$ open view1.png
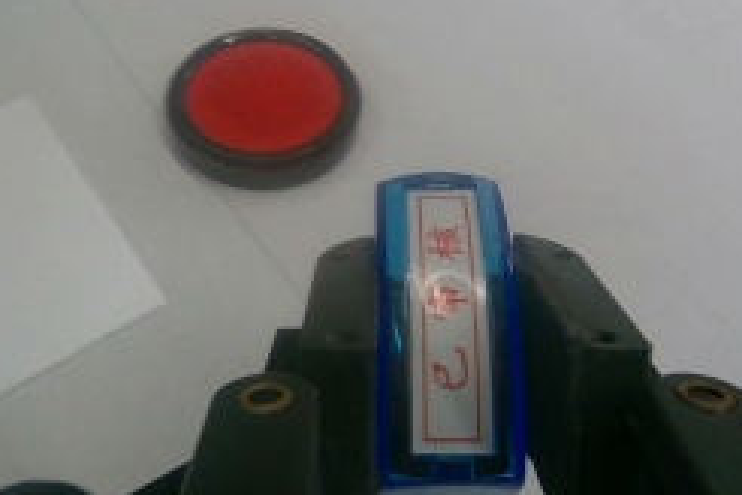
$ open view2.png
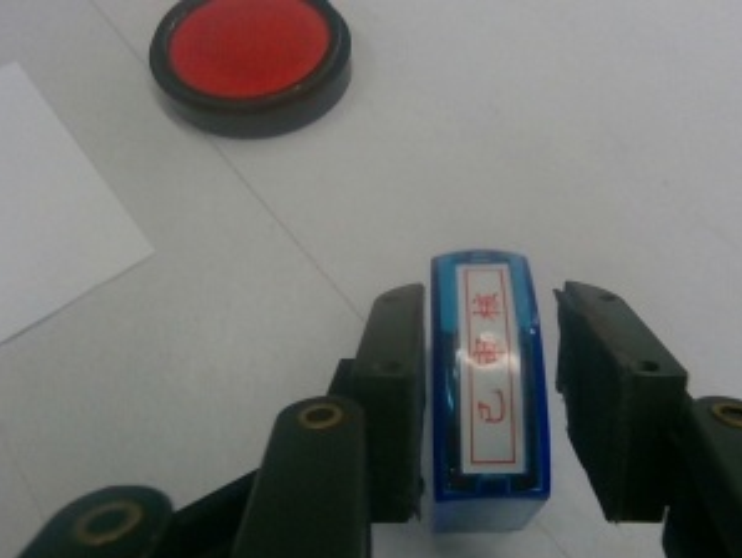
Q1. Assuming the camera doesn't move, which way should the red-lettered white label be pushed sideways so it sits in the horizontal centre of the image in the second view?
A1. Left.

